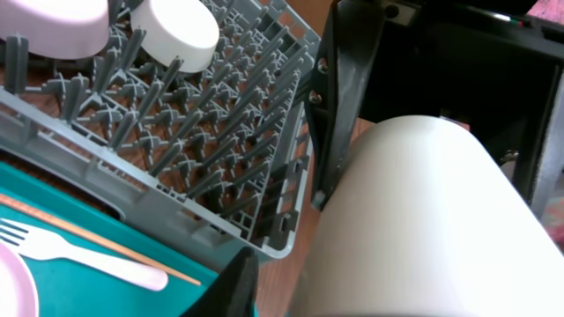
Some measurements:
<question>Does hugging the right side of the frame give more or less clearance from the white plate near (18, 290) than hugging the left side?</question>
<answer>More.</answer>
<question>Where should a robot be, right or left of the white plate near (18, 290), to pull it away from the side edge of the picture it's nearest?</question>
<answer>Right.</answer>
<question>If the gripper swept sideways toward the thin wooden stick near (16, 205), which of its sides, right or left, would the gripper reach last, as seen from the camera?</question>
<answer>Left.</answer>
